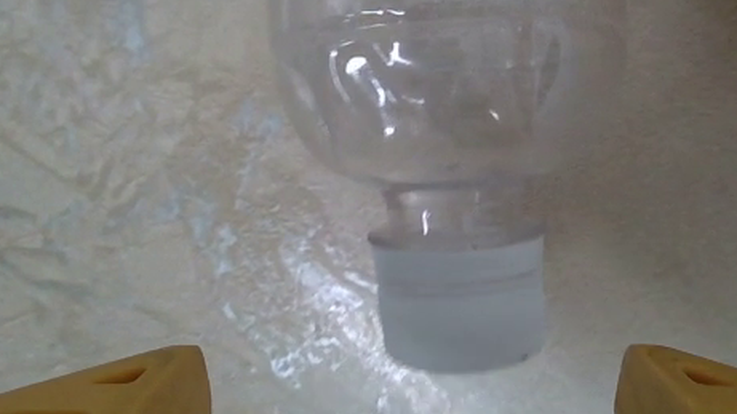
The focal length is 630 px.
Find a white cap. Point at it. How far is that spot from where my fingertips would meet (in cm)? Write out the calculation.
Where the fingertips would meet: pixel (413, 375), depth ≈ 9.4 cm
White cap: pixel (461, 310), depth ≈ 10.2 cm
Ahead = object depth - fingertip depth = 10.2 - 9.4 = 0.8 cm
Right of the fingertips ≈ 0.8 cm
Down from the fingertips ≈ -0.8 cm
Total distance = √(ahead² + right² + down²) = √(0.8² + 0.8² + (-0.8)²) = 1.4 cm
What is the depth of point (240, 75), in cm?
16.8
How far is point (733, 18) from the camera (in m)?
0.127
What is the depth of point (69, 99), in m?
0.190
